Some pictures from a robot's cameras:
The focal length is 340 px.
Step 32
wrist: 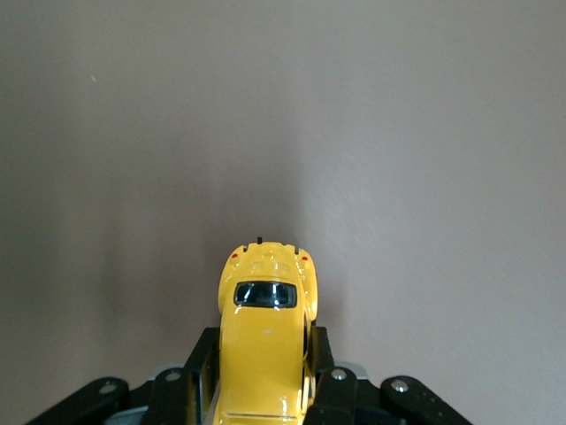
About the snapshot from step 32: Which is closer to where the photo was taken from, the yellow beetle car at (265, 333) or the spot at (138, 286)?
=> The yellow beetle car at (265, 333)
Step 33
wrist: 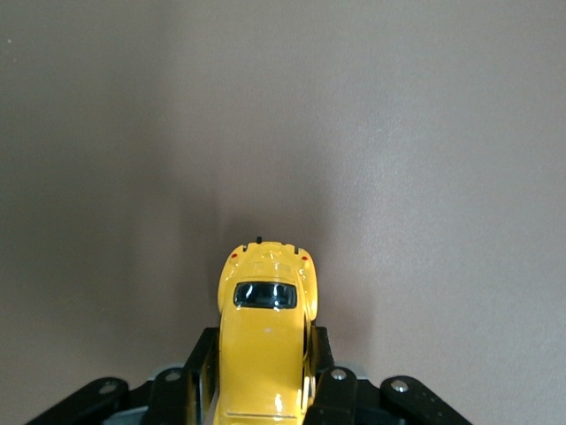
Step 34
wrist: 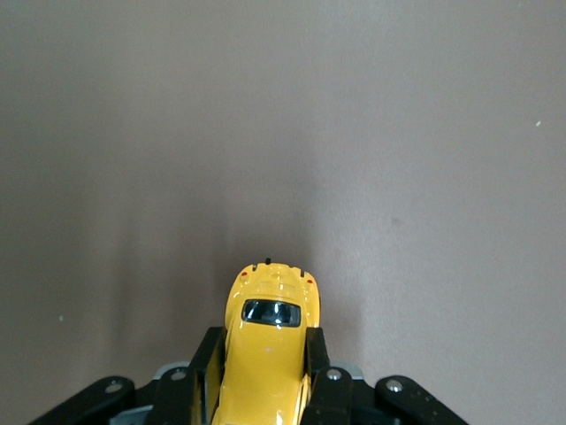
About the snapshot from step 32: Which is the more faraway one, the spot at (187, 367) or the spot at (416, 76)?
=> The spot at (416, 76)
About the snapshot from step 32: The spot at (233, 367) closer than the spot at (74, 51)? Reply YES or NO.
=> YES
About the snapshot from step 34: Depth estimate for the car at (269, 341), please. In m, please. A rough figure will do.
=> About 0.14 m
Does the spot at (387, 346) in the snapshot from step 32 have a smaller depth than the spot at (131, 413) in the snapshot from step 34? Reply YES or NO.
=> NO
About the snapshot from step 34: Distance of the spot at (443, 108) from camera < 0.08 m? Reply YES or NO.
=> NO
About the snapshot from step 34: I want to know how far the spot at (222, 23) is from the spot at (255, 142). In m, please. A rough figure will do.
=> About 0.07 m
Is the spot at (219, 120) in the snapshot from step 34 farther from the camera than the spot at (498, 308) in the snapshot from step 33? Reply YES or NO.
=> YES
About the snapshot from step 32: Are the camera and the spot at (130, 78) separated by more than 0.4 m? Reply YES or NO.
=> NO
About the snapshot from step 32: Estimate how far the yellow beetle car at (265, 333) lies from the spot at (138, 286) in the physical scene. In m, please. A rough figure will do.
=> About 0.09 m
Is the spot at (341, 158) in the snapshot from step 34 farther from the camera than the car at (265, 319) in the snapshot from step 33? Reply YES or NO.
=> YES
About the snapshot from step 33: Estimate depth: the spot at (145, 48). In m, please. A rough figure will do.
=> About 0.17 m
